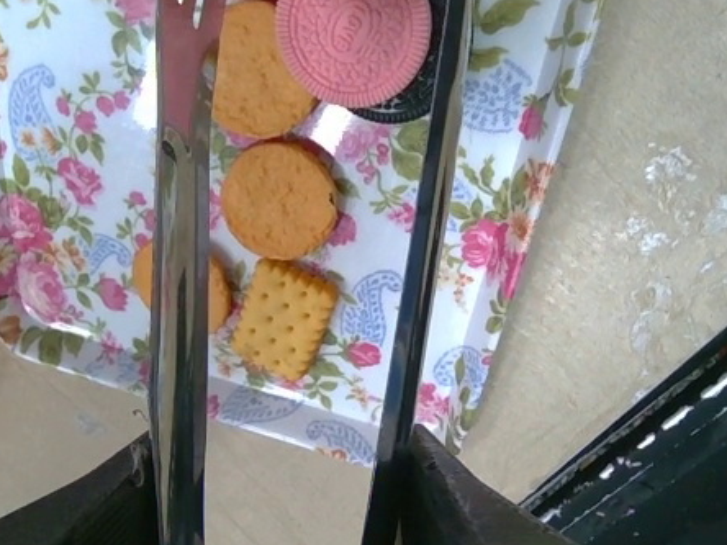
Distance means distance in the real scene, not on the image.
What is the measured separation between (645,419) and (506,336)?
0.196 feet

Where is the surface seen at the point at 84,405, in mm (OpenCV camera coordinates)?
(-136, 65, 333)

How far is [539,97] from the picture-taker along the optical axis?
8.37 inches

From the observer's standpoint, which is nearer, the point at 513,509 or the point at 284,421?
the point at 513,509

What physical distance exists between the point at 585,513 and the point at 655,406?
57 mm

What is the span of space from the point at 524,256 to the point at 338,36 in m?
0.09

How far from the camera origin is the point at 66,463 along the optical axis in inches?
14.08

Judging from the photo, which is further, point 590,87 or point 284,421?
point 284,421

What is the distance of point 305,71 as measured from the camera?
0.677ft

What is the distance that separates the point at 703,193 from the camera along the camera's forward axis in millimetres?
219

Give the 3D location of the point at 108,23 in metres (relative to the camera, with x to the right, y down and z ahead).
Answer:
(-0.086, -0.083, 0.237)

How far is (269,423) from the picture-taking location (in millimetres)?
288

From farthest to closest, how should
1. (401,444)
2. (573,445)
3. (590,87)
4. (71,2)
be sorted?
1. (573,445)
2. (71,2)
3. (590,87)
4. (401,444)

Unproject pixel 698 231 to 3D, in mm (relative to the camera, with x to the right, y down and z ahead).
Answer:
(104, -12, 224)

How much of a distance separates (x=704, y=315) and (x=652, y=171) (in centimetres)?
5.4

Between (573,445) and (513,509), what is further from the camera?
(573,445)

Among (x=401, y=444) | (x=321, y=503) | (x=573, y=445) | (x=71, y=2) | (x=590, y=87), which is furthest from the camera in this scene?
(x=321, y=503)

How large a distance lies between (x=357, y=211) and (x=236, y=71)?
0.06 meters

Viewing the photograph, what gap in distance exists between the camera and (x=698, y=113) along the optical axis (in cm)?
21.0

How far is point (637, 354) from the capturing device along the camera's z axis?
9.77 inches

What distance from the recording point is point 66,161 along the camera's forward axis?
0.27 meters

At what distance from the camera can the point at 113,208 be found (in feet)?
0.89

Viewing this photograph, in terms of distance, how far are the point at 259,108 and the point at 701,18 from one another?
130 millimetres
